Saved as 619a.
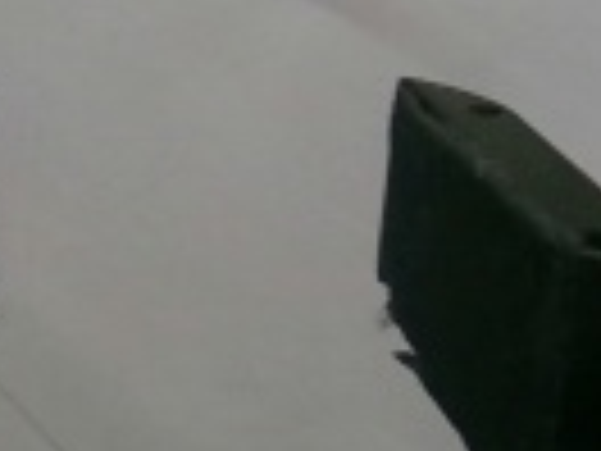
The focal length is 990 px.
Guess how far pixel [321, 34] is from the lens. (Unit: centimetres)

23 cm.

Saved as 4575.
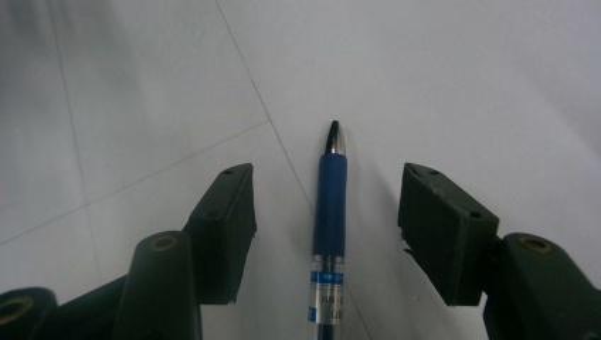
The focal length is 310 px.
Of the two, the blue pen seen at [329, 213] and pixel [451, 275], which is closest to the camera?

Pixel [451, 275].

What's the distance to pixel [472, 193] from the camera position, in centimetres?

12 cm.

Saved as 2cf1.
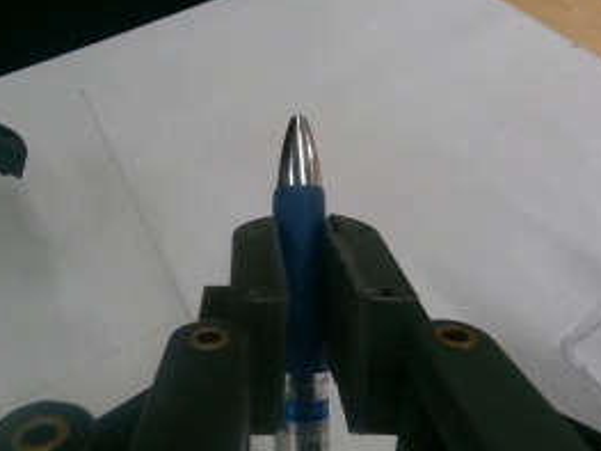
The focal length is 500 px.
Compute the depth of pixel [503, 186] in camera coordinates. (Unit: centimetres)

27 cm.

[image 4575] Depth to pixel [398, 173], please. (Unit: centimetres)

12 cm.

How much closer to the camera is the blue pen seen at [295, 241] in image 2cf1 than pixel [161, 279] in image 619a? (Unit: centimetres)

11 cm.

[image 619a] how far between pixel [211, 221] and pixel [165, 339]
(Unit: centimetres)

3 cm.

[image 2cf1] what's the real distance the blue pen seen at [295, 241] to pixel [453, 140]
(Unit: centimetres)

22 cm.

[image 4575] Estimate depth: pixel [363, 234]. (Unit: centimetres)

12 cm.

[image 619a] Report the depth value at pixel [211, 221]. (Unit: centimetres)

21 cm.

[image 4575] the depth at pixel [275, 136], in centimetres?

14 cm.

